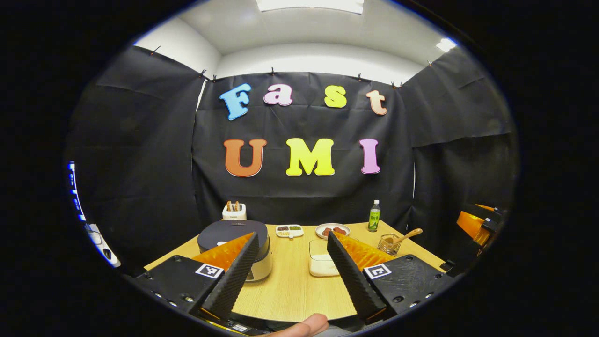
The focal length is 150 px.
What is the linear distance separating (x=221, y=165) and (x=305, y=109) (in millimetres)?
741

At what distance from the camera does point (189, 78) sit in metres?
0.71

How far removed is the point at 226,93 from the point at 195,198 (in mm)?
949

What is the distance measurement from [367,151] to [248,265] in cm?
103.6

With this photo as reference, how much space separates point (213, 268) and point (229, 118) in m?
1.11

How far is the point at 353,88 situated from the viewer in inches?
39.28

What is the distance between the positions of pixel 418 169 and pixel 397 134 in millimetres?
344

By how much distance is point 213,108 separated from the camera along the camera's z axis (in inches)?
37.29

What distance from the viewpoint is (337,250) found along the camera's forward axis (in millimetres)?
108

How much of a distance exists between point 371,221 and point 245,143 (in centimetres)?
94.1

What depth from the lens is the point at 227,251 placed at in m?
0.10

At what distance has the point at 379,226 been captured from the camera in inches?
28.89

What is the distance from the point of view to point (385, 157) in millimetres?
963

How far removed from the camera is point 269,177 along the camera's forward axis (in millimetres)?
958

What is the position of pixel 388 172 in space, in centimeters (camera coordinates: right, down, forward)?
(66.2, 2.8, 95.1)

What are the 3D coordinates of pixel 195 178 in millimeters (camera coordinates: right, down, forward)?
(-758, 76, 918)

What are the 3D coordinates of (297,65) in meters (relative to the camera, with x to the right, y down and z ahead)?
(-0.001, -1.046, 1.036)

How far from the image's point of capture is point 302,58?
1.04 metres
